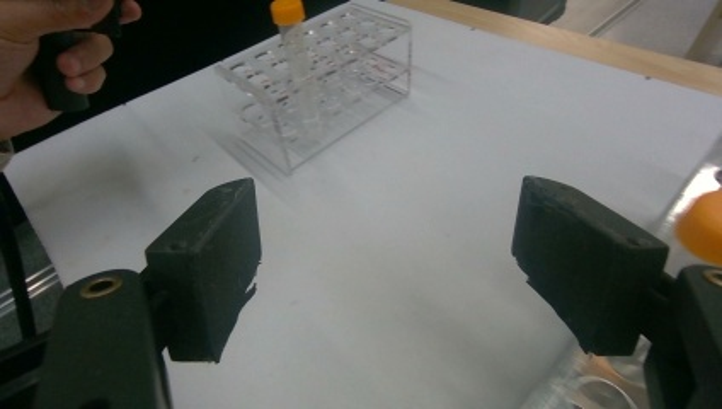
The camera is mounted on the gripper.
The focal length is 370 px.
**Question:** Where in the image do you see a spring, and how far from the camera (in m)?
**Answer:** No spring in this image

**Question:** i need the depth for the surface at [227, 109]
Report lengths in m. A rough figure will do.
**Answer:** 0.39 m

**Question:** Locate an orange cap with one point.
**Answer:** [702, 224]

